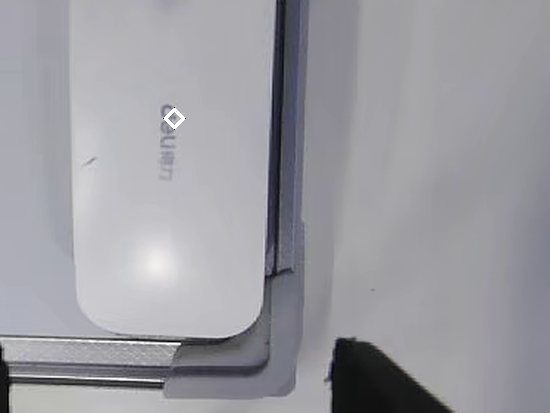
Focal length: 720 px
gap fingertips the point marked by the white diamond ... 4.5 in
